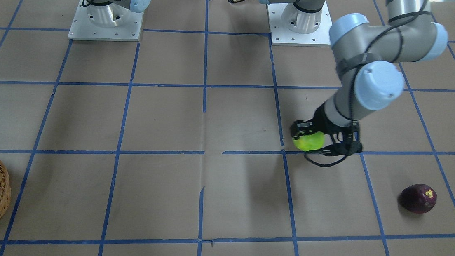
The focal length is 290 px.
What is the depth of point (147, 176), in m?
0.810
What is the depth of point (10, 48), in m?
1.012
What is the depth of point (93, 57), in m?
1.006
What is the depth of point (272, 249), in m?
0.731
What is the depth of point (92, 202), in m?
0.769
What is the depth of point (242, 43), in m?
1.079
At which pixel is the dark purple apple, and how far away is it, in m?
(417, 198), 0.746 m
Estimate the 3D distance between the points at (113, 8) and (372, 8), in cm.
103.6
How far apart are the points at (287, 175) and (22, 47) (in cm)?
100.6
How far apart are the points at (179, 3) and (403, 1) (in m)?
0.840
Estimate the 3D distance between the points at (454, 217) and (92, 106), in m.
1.108
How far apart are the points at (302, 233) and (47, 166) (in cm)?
72.3
